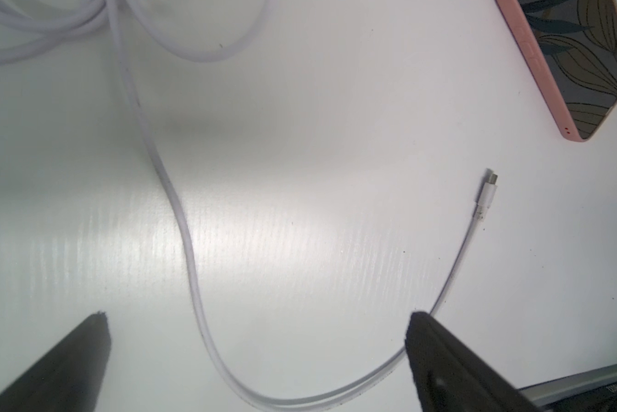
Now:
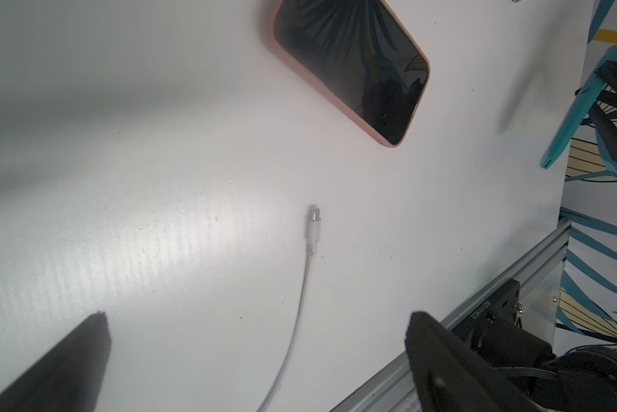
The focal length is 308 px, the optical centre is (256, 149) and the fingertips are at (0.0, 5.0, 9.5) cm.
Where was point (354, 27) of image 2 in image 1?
[575, 8]
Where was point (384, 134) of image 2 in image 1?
[576, 122]
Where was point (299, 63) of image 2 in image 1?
[521, 24]
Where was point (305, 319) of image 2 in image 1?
[454, 286]
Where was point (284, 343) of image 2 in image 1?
[430, 300]
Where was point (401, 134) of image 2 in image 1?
[591, 129]
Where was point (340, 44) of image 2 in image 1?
[557, 21]
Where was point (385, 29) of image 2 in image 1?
[602, 18]
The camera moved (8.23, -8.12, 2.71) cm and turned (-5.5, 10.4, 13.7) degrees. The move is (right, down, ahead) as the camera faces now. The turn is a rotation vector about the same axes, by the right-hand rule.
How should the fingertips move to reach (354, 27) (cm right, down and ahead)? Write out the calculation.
Match in image 1: (575, 8)
Lens distortion: small
Corrected for the turn = (575, 8) rotated by (5.5, -10.4, -13.7) degrees = (451, -66)
Parallax in x = 451 - 354 = 97 px
Pixels from centre = 451 - 256 = 195 px
Depth = (focal length * move right - pixels from centre * move ahead) / parallax = (308 * 8.23 - 195 * 2.71) / 97 = (2534.84 - 528.45) / 97 = 2006.39 / 97 = 20.7 cm
Right of the camera: about 6.6 cm
Down from the camera: about -7.6 cm
Offset = (right, down, depth) - fingertips = (6.6, -7.6, 20.7) - (0.0, 5.0, 9.5) = (6.6, -12.6, 11.2) cm
Between the fingers? no
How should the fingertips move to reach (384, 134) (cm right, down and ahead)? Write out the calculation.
Match in image 1: (576, 122)
Lens distortion: small
Corrected for the turn = (576, 122) rotated by (5.5, -10.4, -13.7) degrees = (467, 38)
Parallax in y = 38 - 134 = -96 px
Pixels from centre = 38 - 149 = -111 px
Depth = (focal length * move down - pixels from centre * move ahead) / parallax = (308 * (-8.12) - (-111) * 2.71) / (-96) = (-2500.96 - (-300.81)) / (-96) = -2200.15 / (-96) = 22.9 cm
Right of the camera = (x - centre x) * depth / focal length = (384 - 256) * 22.9 / 308 = 9.5 cm
Down from the camera = (y - centre y) * depth / focal length = (134 - 149) * 22.9 / 308 = -1.1 cm
Offset = (right, down, depth) - fingertips = (9.5, -1.1, 22.9) - (0.0, 5.0, 9.5) = (9.5, -6.1, 13.4) cm
Between the fingers? no
